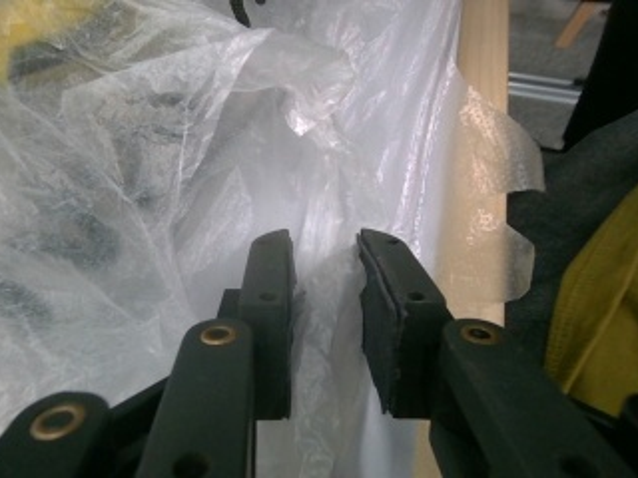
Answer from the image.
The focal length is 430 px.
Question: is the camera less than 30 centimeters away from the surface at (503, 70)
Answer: Yep

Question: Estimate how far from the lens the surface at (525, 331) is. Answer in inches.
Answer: About 8 inches

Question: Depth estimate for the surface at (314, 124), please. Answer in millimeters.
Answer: About 142 millimeters

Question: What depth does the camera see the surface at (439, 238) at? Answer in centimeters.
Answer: About 13 centimeters

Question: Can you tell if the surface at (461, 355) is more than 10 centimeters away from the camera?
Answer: Nope

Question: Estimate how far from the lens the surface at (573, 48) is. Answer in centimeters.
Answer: About 135 centimeters

